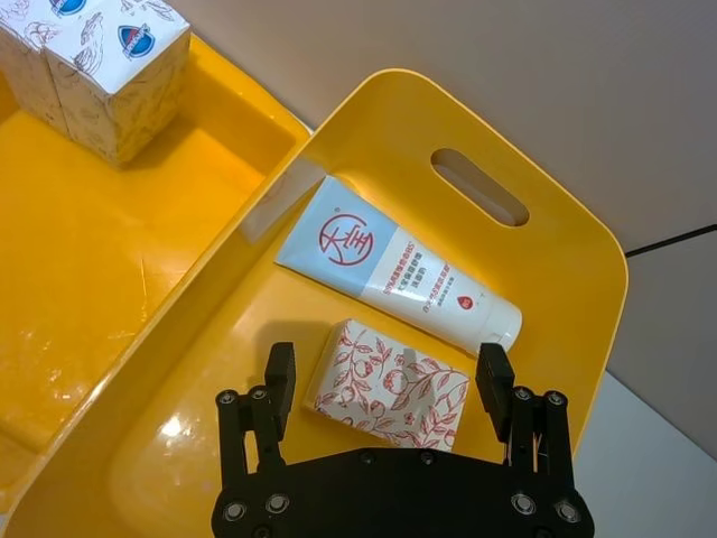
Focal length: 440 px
Question: Give the pixel coordinates of the red-flowered box.
Answer: (x=387, y=387)

Question: What depth does the camera see pixel (x=186, y=248) at? (in m) Tell me briefly.
Answer: Depth: 0.296 metres.

